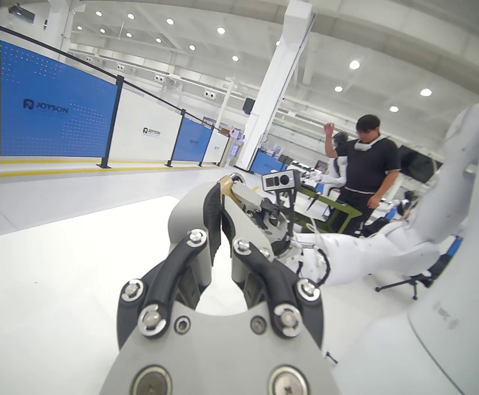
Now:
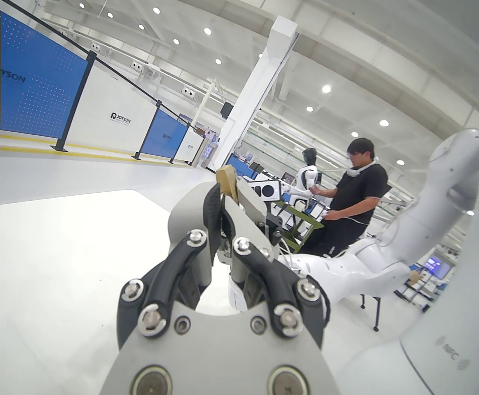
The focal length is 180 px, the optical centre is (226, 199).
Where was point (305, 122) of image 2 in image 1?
[335, 103]
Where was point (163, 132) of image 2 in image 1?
[190, 138]
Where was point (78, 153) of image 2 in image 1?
[119, 168]
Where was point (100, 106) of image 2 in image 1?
[133, 123]
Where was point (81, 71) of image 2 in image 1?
[113, 95]
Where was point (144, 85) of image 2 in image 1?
[168, 95]
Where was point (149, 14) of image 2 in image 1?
[164, 26]
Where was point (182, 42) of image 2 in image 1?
[198, 47]
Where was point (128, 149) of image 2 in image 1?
[161, 159]
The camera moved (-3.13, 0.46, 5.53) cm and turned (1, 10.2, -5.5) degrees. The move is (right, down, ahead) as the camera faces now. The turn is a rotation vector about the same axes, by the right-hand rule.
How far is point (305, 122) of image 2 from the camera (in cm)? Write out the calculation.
Match in image 1: (335, 103)
Lens distortion: small
Corrected for the turn = (335, 103) rotated by (-1, -10.2, 5.5) degrees = (302, 123)
Shift in x = 302 - 305 = -3 px, too small to triangulate
Depth by eye ≈ 592.4 cm
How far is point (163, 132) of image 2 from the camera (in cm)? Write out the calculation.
Match in image 1: (190, 138)
Lens distortion: small
Corrected for the turn = (190, 138) rotated by (-1, -10.2, 5.5) degrees = (162, 134)
Shift in y = 134 - 132 = 2 px, too small to triangulate
Depth by eye ≈ 369.5 cm
